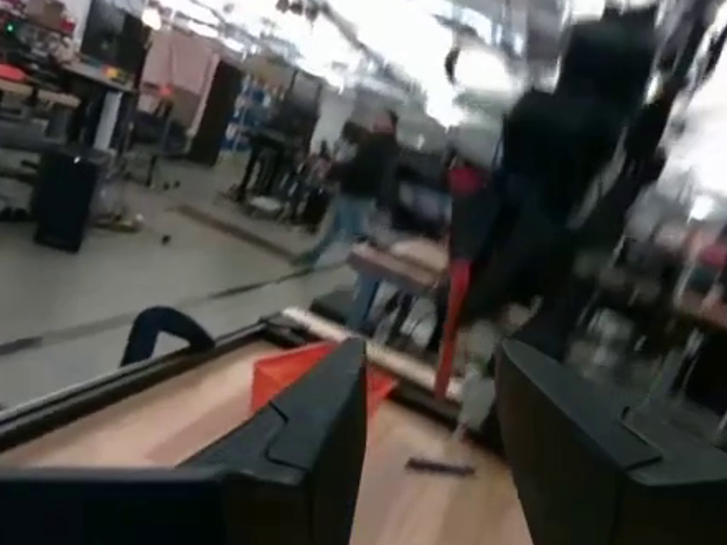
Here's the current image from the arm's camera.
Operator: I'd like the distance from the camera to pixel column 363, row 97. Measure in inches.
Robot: 205.0 in
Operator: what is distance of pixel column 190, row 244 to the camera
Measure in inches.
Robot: 172.3 in
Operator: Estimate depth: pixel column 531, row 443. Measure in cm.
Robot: 8.3 cm
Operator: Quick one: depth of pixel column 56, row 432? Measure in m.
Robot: 0.450 m
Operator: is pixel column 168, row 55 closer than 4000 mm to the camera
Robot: no
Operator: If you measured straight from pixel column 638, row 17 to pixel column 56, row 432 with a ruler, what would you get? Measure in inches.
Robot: 21.1 in
